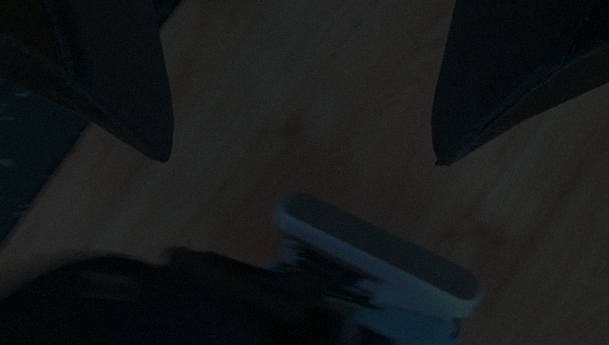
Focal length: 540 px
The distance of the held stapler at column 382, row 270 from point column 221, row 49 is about 21.3 centimetres.
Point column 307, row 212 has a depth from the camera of 27.4 centimetres.
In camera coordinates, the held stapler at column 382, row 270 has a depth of 25.8 centimetres.
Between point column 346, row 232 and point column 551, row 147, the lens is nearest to point column 346, row 232.
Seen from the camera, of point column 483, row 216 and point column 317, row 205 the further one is point column 483, row 216.
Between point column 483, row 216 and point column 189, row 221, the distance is 21.8 centimetres.
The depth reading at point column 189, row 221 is 38.7 centimetres.
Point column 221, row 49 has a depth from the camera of 39.2 centimetres.
